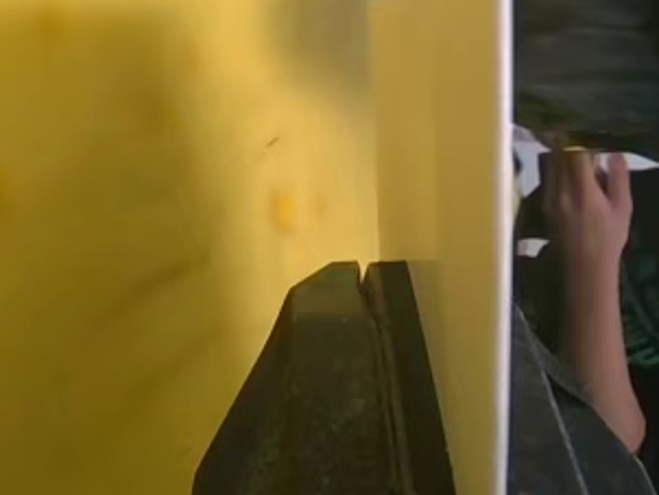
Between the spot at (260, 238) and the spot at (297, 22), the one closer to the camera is the spot at (260, 238).
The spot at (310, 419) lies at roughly 6.7 centimetres from the camera.
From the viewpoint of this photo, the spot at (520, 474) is 6.2 centimetres away.
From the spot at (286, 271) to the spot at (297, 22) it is 5.4 centimetres.
